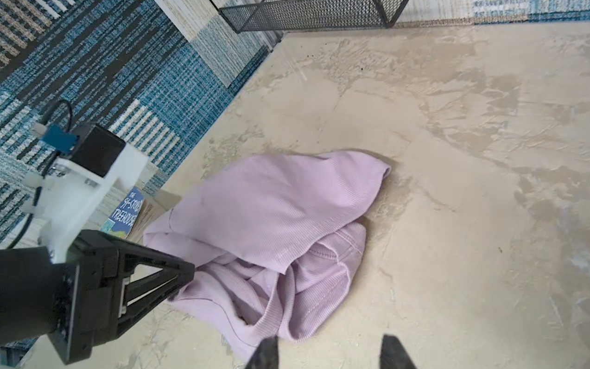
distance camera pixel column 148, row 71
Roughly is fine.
60cm.
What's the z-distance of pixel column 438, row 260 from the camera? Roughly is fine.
The depth is 26cm.
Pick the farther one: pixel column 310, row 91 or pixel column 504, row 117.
Pixel column 310, row 91 lies farther out.
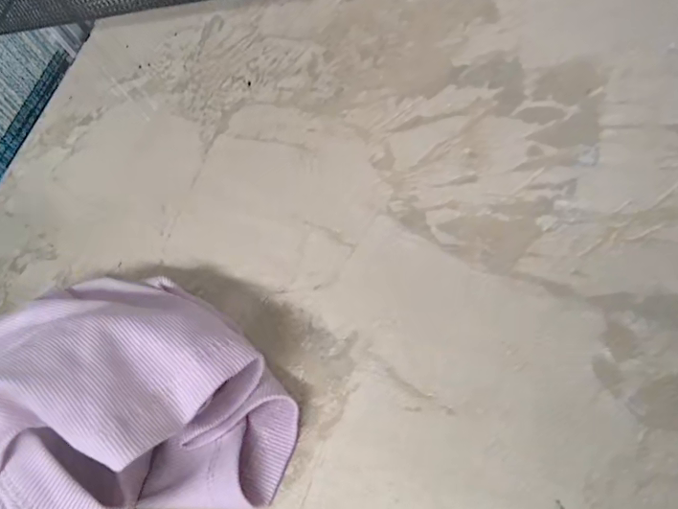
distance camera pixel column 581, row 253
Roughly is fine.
28cm.
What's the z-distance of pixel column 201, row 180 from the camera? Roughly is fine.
The depth is 41cm.
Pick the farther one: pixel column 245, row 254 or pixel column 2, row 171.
Pixel column 2, row 171 lies farther out.
